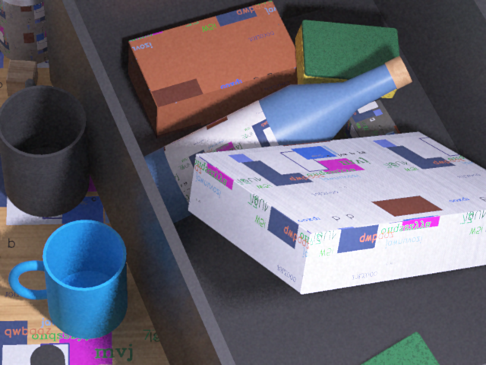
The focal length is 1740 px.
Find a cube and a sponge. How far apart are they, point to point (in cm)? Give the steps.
Cube: pixel (20, 74), depth ≈ 191.2 cm
Sponge: pixel (342, 51), depth ≈ 186.6 cm
Offset in the image plane ≈ 35.1 cm
Depth offset = 191.2 - 186.6 = 4.6 cm
Straight-line distance = √(offset in the image plane² + depth offset²) = √(35.1² + 4.6²) = 35.4 cm
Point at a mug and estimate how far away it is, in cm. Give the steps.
Pixel: (42, 133)
Opposite edges: (40, 85), (47, 217)
Size in pixels = √((47 - 40)² + (217 - 85)²) = 132 px
Real size ≈ 14.2 cm
Depth = focal length × real size / size in pixels = 1740 × 14.2 / 132 = 187.2 cm
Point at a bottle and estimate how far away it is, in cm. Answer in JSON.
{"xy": [270, 127], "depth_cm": 177.1}
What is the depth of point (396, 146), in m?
1.769
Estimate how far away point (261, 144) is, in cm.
177.2
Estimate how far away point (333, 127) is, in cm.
178.5
